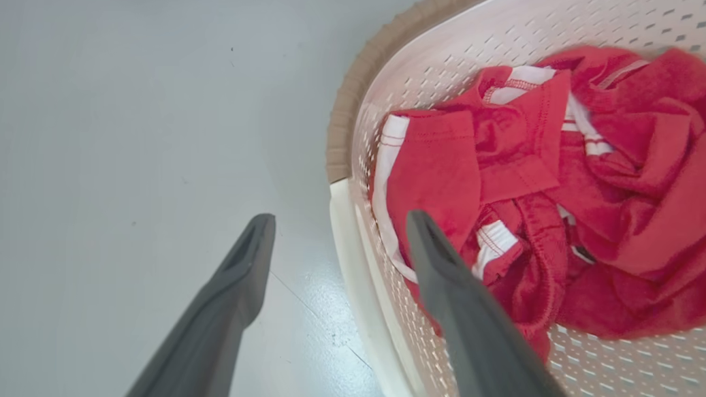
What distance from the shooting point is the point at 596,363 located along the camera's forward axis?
16.9 centimetres

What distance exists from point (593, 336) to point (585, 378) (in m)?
0.029

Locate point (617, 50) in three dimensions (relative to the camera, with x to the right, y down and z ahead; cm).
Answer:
(14.5, -8.1, 17.8)

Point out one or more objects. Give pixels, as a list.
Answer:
- white handle (348, 263)
- basket (457, 39)

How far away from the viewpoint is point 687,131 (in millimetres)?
160

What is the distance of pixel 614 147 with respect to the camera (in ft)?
0.582

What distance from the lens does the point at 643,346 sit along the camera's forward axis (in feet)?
0.555

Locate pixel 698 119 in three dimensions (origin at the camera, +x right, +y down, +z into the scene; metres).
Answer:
(0.176, -0.040, 0.163)

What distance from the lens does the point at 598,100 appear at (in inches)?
7.01

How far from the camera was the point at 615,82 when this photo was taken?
0.179 meters

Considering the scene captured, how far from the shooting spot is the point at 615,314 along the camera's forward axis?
0.575ft

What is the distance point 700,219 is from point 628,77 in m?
0.081

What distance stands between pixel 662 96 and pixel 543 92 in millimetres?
63

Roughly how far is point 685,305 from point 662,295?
0.015 m

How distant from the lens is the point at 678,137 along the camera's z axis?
0.526 feet
